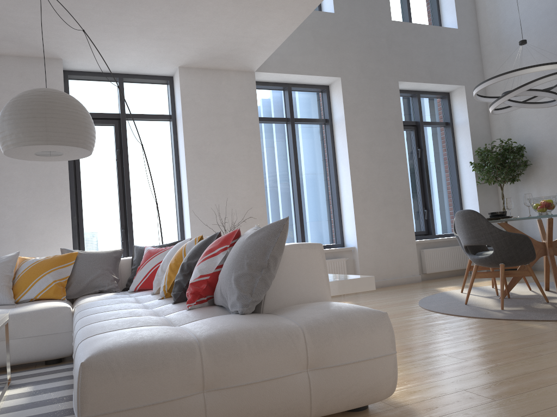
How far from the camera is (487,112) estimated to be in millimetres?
7883

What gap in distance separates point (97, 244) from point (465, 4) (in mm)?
6831

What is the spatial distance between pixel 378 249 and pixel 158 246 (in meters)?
3.41

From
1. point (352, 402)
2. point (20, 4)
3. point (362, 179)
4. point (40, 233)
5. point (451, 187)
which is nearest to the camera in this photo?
point (352, 402)

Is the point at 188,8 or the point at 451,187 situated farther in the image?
the point at 451,187

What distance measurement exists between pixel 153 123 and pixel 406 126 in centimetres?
398

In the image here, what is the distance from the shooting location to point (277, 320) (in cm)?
196

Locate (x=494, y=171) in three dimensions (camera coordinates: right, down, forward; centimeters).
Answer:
(335, -58, 748)

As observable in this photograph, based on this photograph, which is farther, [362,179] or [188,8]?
[362,179]

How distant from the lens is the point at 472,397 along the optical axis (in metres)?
2.08

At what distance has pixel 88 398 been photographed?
1547mm

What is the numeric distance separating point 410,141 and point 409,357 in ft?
18.0

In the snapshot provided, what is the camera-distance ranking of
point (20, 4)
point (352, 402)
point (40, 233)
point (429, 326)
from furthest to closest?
point (40, 233), point (20, 4), point (429, 326), point (352, 402)

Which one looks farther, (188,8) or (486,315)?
(188,8)

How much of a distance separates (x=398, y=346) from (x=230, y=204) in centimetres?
331

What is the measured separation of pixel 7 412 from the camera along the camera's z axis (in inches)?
94.6

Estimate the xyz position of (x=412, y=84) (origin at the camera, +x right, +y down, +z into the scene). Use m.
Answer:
(2.07, -1.91, 7.46)

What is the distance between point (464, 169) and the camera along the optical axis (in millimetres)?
7826

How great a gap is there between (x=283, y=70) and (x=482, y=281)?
3873mm

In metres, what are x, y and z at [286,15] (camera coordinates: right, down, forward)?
(0.08, -1.93, 4.83)

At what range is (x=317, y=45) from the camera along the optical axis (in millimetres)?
6730

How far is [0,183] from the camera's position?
5032 mm

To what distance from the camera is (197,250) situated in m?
2.94
